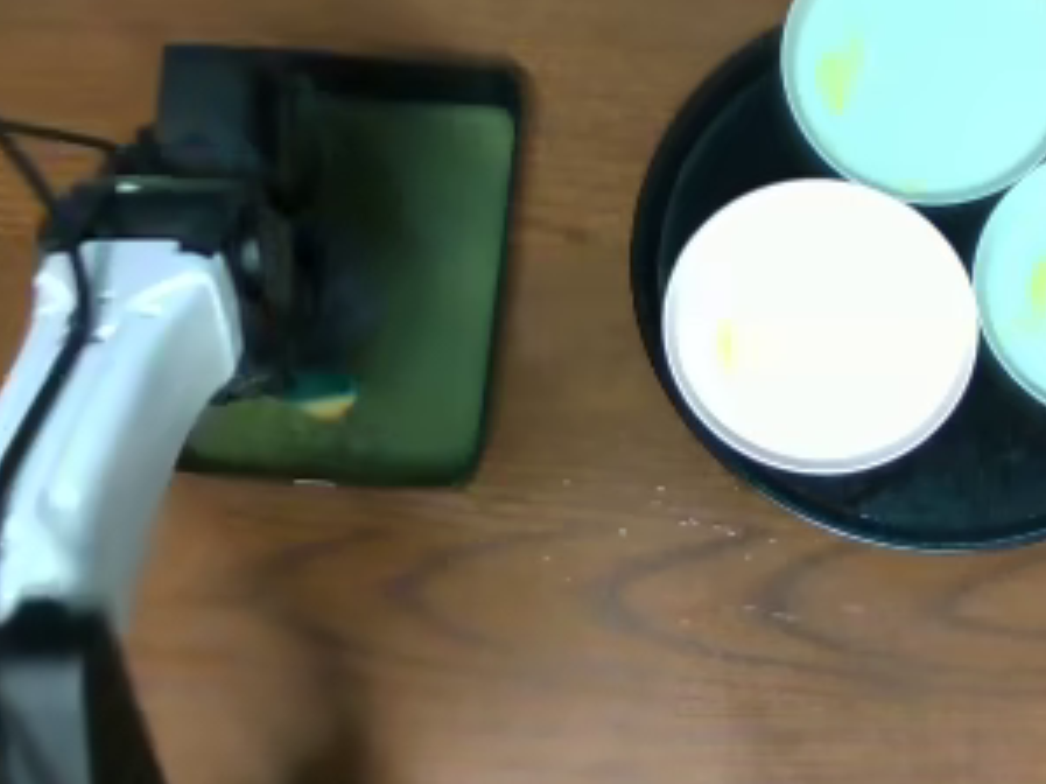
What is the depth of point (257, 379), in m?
0.77
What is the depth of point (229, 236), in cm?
59.9
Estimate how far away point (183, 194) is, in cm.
59.8
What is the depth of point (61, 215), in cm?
58.9
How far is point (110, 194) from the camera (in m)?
0.60
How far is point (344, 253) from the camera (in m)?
0.78
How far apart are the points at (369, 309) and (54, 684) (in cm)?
37.1
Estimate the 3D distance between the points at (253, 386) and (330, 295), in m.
0.06
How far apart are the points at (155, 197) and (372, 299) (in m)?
0.19
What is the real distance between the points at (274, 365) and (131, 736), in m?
0.33
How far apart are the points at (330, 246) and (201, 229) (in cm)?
19.8
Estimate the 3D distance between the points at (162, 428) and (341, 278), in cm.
24.0
